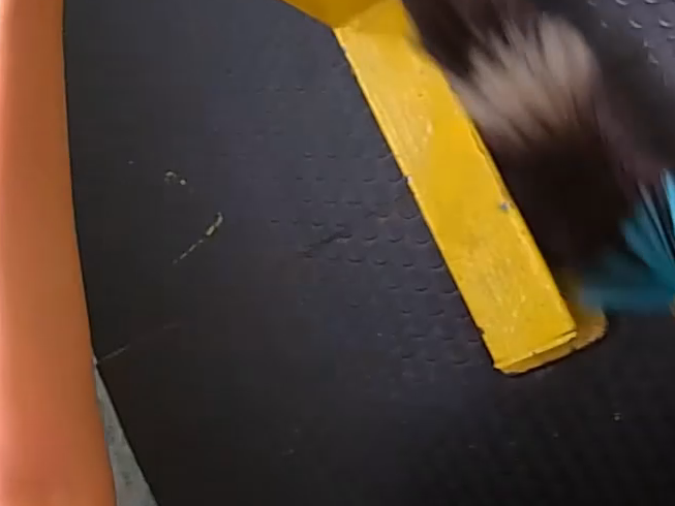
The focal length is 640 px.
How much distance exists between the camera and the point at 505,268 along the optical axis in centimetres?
41.4

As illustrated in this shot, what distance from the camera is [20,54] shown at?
189 mm

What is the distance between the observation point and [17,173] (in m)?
0.192

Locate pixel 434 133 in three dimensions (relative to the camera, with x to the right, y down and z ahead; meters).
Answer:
(0.066, -0.081, 0.425)

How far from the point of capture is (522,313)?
1.347 feet

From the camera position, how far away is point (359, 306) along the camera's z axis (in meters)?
0.543

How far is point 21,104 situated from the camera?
19.2 centimetres

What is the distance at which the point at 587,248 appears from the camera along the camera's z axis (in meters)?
0.371

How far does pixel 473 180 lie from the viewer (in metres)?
0.415

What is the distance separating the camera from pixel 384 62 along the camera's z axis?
0.436 m
